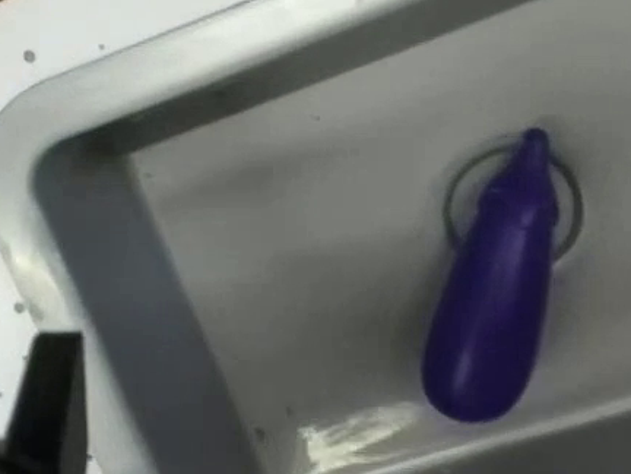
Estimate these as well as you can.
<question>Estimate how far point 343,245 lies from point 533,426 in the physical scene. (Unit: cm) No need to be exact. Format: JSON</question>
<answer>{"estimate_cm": 8}</answer>
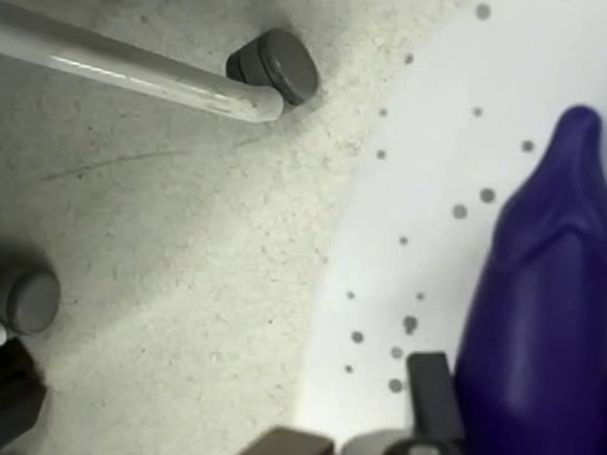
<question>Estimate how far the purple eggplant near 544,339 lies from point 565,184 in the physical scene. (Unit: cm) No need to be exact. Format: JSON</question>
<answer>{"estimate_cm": 3}</answer>
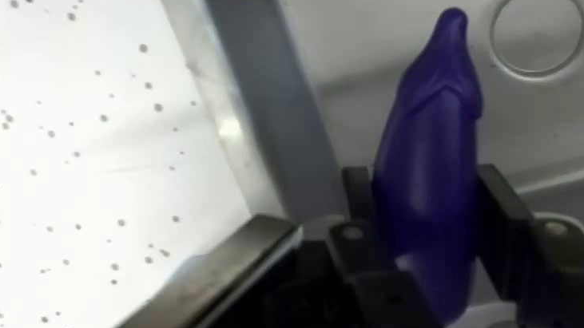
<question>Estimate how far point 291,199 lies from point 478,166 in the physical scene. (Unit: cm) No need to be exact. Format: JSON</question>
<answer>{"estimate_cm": 8}</answer>
